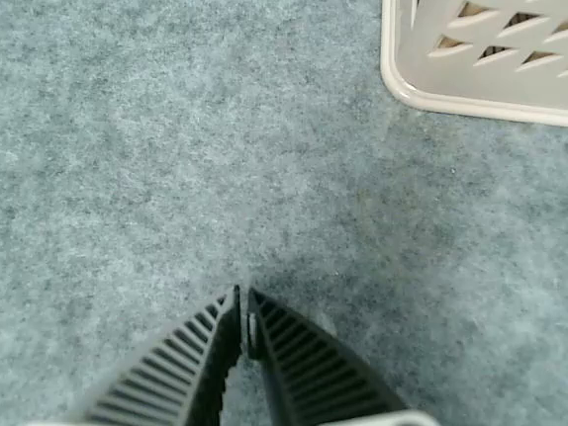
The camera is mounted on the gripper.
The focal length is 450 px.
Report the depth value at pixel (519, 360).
I'd estimate 15.5 centimeters.
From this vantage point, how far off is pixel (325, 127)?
Pixel (325, 127) sits about 16.5 centimeters away.
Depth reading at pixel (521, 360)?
15.5 centimeters.
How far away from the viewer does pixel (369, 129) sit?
16.7 centimeters, roughly.
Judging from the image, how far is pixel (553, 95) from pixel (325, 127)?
I get 8.3 centimeters.
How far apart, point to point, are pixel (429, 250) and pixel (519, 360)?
Close to 4.6 centimeters.
